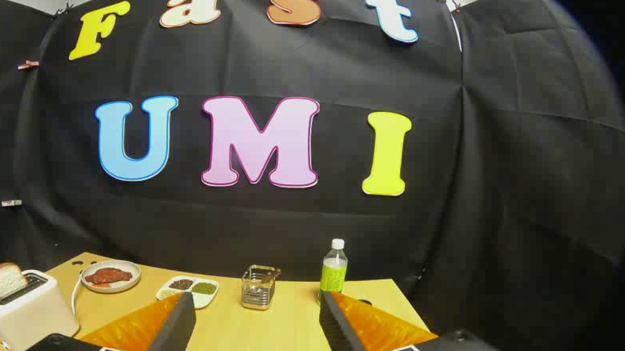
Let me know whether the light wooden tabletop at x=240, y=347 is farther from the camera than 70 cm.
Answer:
no
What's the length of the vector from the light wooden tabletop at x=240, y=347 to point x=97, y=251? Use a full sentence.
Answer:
The Euclidean distance from the light wooden tabletop at x=240, y=347 to point x=97, y=251 measures 78.5 cm.
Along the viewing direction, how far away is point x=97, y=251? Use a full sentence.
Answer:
Point x=97, y=251 is at a depth of 73.4 cm.
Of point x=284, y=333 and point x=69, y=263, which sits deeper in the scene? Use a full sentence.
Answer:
Of the pair point x=284, y=333 and point x=69, y=263, the one farther out is point x=69, y=263.
